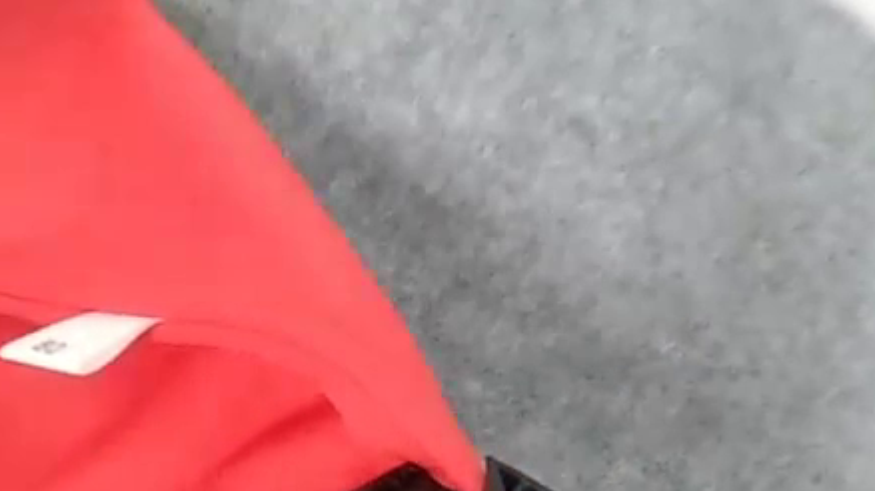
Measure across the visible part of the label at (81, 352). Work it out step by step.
Real size ≈ 1.1 cm
Opposite edges: (70, 317), (89, 374)
Apparent size = sqrt((89 - 70)^2 + (374 - 317)^2) = 60 px
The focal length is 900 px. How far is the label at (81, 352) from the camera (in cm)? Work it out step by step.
Depth = focal length * real size / apparent size = 900 * 1.1 / 60 = 16.5 cm
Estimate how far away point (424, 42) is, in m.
0.263
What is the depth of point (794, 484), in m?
0.296
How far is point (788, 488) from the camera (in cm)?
29.5
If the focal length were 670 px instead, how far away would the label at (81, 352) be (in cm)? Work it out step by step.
Depth = focal length * real size / apparent size = 670 * 1.1 / 60 = 12.3 cm
